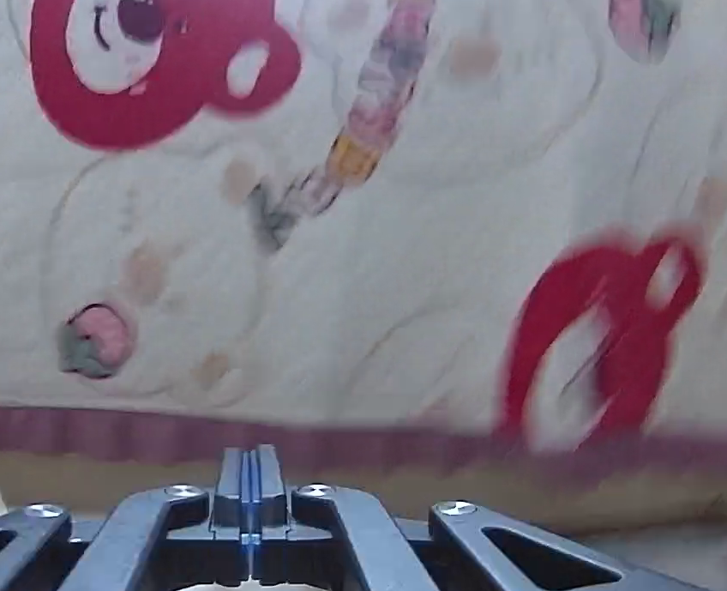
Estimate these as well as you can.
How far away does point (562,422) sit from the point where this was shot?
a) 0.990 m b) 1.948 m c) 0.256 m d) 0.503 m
d

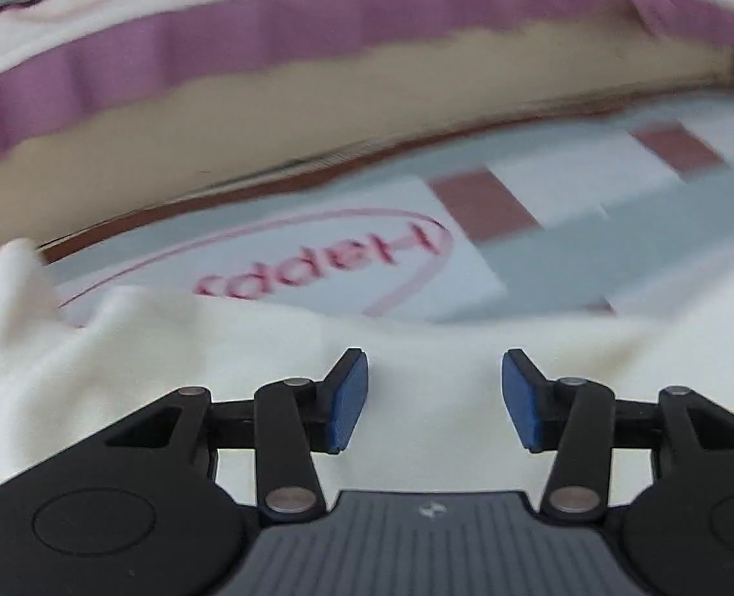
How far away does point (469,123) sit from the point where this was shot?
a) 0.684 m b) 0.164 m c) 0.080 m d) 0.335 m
d

